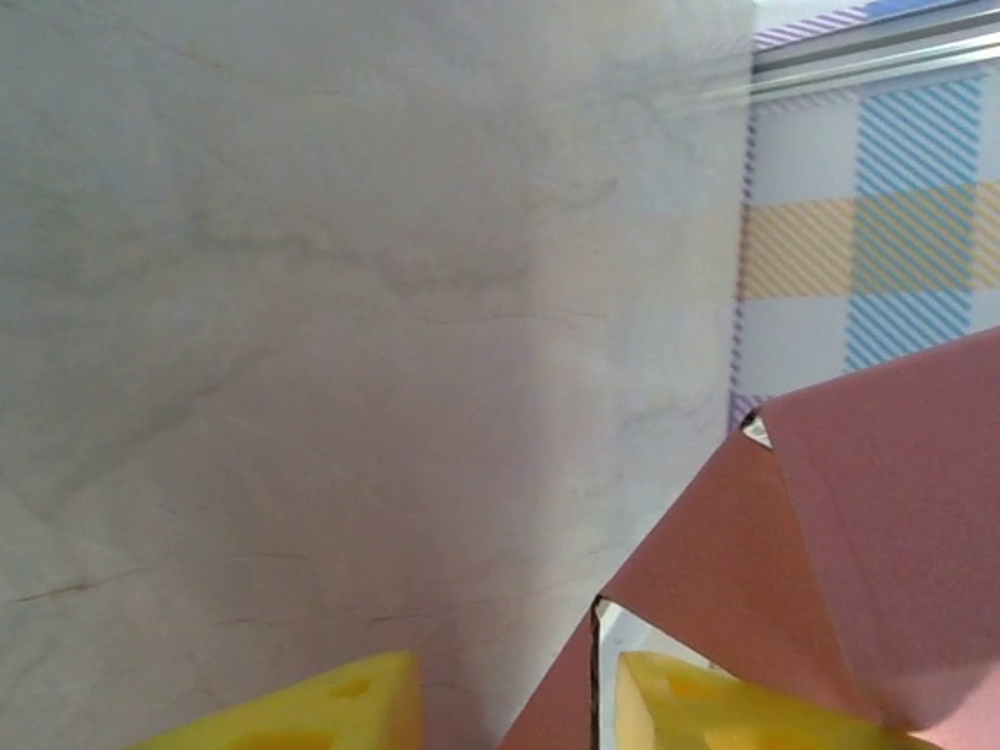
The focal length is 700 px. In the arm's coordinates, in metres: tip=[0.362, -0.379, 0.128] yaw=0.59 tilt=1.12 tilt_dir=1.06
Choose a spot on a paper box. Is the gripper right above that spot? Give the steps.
Paper box: pixel (884, 566)
Spot straight below the gripper: (85, 594)
Error right in the image ≈ -0.004 m
Error up in the image ≈ 0.022 m
Image right, in the arm's axes = (cos(yaw), sin(yaw)) = (cos(0.59), sin(0.59)) = (0.831, 0.556)
Image up, in the arm's axes = (-sin(yaw), cos(yaw)) = (-0.556, 0.831)
Move = error right · image right + error up · image up = -0.004 · (0.831, 0.556) + 0.022 · (-0.556, 0.831) = (-0.016, 0.016) m
New position = tip + move = (0.362, -0.379) + (-0.016, 0.016) = (0.346, -0.363) m
Length of the move = √((-0.016)² + 0.016²) = 0.023 m
Lined up (within 0.02 m)? 0.023 ≥ 0.02, so no
